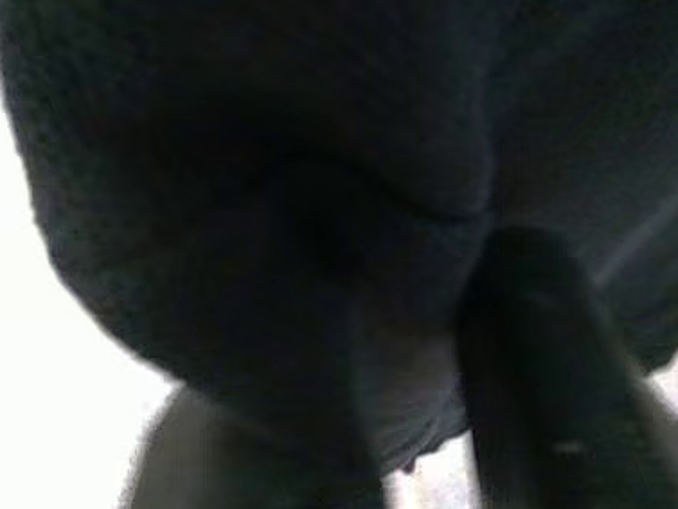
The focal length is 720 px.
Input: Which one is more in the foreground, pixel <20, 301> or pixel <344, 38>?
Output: Pixel <344, 38>
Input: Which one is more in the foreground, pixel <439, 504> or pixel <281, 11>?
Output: Pixel <281, 11>
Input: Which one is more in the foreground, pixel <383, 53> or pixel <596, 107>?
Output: Pixel <383, 53>
